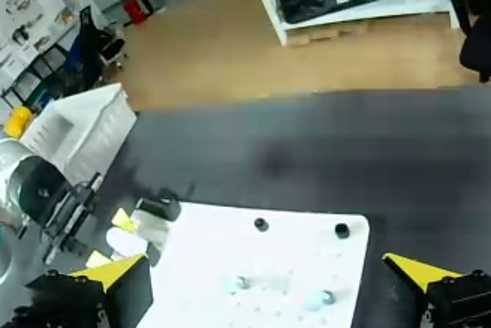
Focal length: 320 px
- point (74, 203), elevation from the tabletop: 8.9 centimeters
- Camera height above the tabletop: 26.0 centimeters
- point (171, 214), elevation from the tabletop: 2.4 centimeters
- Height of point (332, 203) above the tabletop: 0.0 centimeters
